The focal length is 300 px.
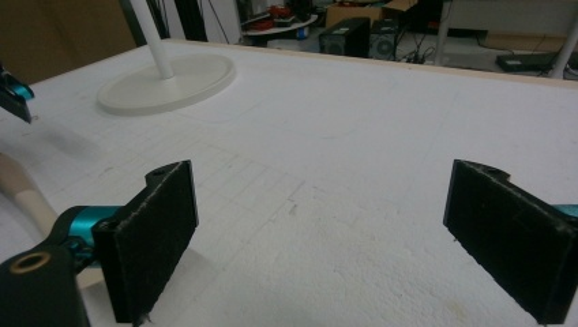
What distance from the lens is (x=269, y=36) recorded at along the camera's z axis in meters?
2.94

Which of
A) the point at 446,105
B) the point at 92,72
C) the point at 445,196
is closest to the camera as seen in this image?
the point at 445,196

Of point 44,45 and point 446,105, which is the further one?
point 44,45

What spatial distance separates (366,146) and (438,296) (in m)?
0.14

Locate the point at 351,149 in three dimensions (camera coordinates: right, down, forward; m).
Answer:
(0.057, -0.013, 0.273)

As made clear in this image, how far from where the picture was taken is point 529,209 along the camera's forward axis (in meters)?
0.06

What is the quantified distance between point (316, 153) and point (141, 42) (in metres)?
2.06

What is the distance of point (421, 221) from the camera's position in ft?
0.65

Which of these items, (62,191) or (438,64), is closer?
(62,191)

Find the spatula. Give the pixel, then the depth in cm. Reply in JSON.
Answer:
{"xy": [23, 195], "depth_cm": 27.2}

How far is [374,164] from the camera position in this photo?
0.25 meters

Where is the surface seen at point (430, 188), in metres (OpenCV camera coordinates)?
(0.106, 0.019, 0.222)

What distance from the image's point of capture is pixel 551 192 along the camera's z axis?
204 mm

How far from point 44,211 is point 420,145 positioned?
13.12 inches

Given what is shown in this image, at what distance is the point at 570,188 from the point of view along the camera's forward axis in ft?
0.67

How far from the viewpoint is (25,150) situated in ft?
1.14

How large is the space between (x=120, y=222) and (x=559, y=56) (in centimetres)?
203.6

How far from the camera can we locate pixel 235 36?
2.52 metres
